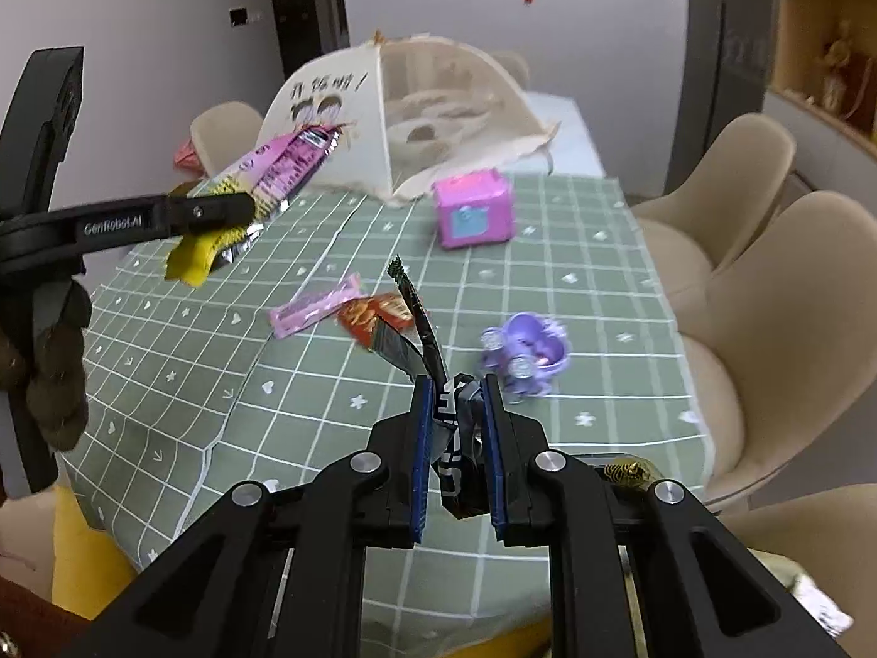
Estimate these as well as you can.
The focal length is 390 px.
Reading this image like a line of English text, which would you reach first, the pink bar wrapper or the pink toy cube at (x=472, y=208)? the pink bar wrapper
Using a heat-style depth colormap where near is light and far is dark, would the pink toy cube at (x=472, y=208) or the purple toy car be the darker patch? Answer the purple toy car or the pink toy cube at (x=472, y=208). the pink toy cube
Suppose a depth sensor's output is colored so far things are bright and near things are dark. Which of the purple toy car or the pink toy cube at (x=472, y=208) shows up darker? the purple toy car
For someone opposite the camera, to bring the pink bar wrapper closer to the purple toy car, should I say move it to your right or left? left
